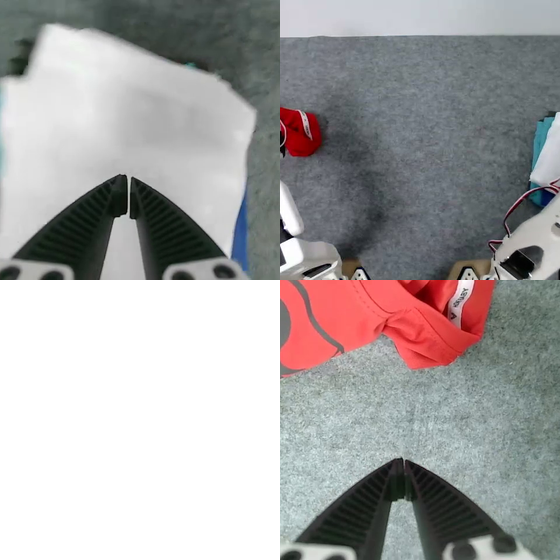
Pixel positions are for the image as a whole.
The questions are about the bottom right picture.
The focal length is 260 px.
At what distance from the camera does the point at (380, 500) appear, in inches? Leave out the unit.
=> 4.0
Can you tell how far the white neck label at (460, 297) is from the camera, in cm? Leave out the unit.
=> 16.5
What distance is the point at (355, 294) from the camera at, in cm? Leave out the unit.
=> 14.3
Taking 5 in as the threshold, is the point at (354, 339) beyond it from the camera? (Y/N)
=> Y
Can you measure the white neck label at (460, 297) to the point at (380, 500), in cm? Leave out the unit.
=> 13.1
